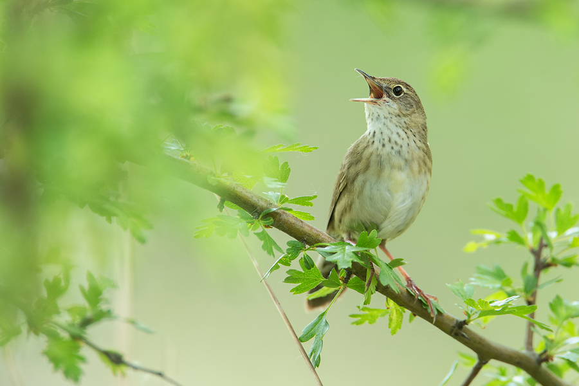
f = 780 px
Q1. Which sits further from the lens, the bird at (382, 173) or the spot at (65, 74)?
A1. The bird at (382, 173).

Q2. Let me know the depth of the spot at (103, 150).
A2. 19.7 cm.

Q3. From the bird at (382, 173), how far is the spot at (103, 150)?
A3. 19.9 cm.

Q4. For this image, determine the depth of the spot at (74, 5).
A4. 21.2 cm.

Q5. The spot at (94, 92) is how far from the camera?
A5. 19.3 cm.

